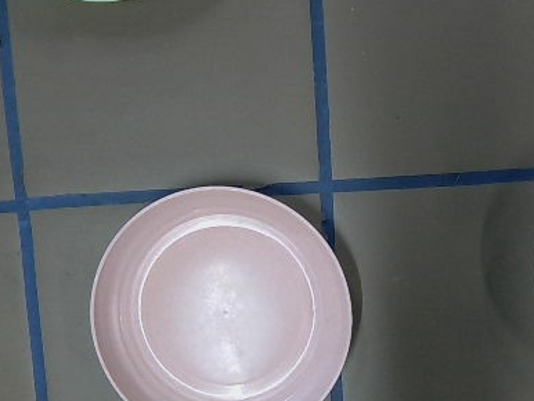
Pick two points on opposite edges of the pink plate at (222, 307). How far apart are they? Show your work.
Physical span ≈ 20.3 cm
Edges: (91, 315), (350, 315)
Span in pixels = 350 − 91 = 259 px
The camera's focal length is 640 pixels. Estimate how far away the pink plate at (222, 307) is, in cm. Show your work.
Distance = focal length × physical span ÷ span in pixels = 640 × 20.3 ÷ 259 = 50.2 cm
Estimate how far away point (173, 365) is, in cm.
51.9
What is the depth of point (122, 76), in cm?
49.8
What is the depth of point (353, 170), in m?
0.497
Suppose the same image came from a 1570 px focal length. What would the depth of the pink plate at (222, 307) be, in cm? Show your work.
Distance = focal length × physical span ÷ span in pixels = 1570 × 20.3 ÷ 259 = 123.1 cm
